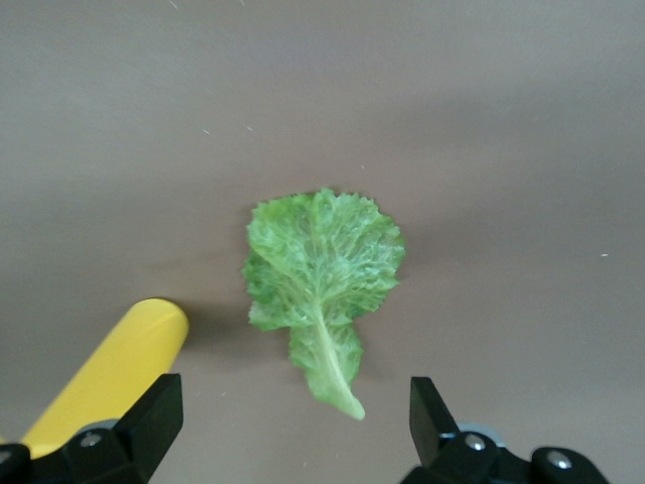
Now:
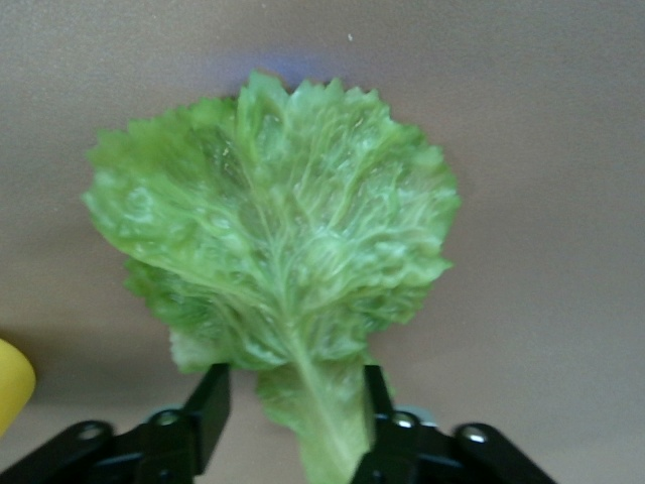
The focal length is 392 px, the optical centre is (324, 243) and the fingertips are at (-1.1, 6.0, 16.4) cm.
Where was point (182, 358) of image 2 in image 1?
[253, 320]
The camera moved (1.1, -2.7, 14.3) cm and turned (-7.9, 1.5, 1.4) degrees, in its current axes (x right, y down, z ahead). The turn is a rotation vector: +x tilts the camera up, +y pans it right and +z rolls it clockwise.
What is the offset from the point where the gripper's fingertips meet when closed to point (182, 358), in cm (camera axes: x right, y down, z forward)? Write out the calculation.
Same point in image 1: (253, 320)
Lens distortion: small
With the camera's turn undone = (253, 320) rotated by (7.9, -1.5, -1.4) degrees = (245, 267)
Disparity in y = 267 - 358 = -91 px
Pixels from centre = 267 - 243 = 24 px
Depth = (focal length * move down - pixels from centre * move ahead) / disparity = (392 * (-2.7) - 24 * 14.3) / (-91) = (-1058.4 - 343.2) / (-91) = -1401.6 / (-91) = 15.4 cm
Right of the camera = (x - centre x) * depth / focal length = (182 - 324) * 15.4 / 392 = -5.6 cm
Down from the camera = (y - centre y) * depth / focal length = (358 - 243) * 15.4 / 392 = 4.5 cm
Offset = (right, down, depth) - fingertips = (-5.6, 4.5, 15.4) - (-1.1, 6.0, 16.4) = (-4.5, -1.5, -1.0) cm
If I closed now, would that point be between the fingertips? maybe
